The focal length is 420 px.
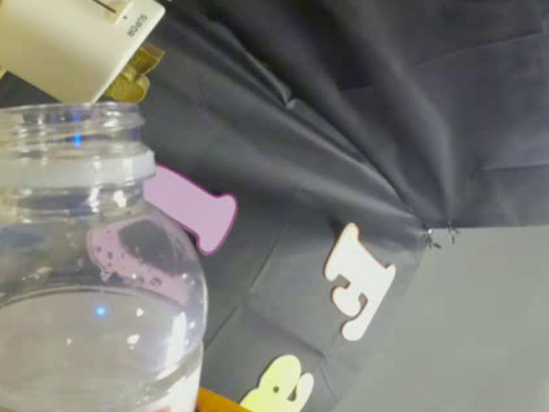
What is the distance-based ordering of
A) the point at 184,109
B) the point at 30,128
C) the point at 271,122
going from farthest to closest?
the point at 271,122
the point at 184,109
the point at 30,128

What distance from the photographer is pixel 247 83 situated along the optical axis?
1.06 m

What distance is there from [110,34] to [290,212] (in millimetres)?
817

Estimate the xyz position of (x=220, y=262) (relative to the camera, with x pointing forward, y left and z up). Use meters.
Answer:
(0.998, 0.126, -0.154)

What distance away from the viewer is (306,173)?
3.863 ft

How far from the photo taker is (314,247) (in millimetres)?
1201

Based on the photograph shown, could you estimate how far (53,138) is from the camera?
0.08 metres

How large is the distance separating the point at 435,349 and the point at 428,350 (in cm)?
5.9

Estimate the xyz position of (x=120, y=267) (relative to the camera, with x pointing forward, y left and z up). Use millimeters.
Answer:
(85, 32, -15)

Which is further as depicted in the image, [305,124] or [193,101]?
[305,124]

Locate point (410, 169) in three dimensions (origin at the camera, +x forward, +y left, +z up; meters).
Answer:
(1.323, -0.451, 0.129)

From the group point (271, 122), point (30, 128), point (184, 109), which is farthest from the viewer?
point (271, 122)

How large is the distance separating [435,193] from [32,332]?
4.835 ft

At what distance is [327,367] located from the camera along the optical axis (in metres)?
1.27

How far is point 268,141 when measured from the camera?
1095mm

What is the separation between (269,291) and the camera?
3.602 ft

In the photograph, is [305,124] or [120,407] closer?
[120,407]

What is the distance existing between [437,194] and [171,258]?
1452mm

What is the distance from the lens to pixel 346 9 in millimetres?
852

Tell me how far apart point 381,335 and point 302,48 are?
42.60 inches

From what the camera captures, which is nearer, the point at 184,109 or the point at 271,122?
the point at 184,109

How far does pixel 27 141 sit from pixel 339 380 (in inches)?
56.68

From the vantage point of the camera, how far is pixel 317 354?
4.055 feet
